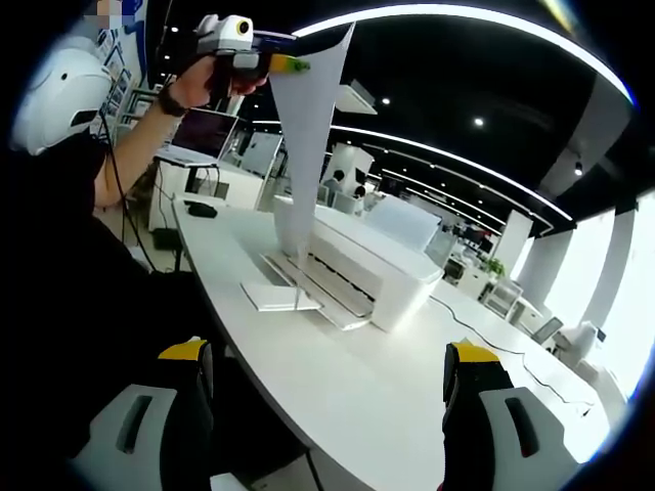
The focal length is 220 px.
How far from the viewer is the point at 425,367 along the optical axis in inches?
13.47

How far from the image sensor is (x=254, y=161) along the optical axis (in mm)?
2728

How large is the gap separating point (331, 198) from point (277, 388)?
3.791 metres

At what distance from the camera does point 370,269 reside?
15.03 inches

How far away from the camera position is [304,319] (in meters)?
0.366

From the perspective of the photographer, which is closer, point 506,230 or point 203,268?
point 203,268

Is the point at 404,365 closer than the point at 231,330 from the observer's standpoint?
No

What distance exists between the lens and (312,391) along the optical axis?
0.746ft

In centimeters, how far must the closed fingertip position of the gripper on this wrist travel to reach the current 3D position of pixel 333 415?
15.8

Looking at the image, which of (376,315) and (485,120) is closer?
(376,315)

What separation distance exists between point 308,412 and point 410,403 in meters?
0.160

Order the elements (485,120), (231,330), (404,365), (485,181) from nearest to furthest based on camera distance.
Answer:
1. (231,330)
2. (404,365)
3. (485,120)
4. (485,181)

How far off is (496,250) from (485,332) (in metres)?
5.616

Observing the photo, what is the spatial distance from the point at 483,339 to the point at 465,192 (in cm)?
506.8

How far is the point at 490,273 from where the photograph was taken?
3012 mm

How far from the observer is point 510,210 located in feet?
14.150

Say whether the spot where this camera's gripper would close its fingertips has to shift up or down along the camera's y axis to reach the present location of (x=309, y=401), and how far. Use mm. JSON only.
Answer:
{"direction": "down", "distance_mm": 125}

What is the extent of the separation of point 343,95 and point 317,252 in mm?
3355

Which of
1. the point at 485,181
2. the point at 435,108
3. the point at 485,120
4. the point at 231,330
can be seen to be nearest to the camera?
the point at 231,330

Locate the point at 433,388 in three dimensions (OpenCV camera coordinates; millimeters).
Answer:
(175, 241, 288)

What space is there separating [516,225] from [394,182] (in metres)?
3.666

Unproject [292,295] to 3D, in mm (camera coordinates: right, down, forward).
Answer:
(-75, 85, 394)

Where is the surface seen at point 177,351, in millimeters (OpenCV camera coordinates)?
(-75, 49, 76)

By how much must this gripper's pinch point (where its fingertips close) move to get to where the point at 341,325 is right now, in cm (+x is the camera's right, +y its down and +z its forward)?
(0.5, 8.2, 24.4)

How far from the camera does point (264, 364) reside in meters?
0.239

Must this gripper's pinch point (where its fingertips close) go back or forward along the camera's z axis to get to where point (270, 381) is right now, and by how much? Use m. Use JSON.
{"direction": "forward", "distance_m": 0.091}

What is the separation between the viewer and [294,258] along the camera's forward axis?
58.6 cm
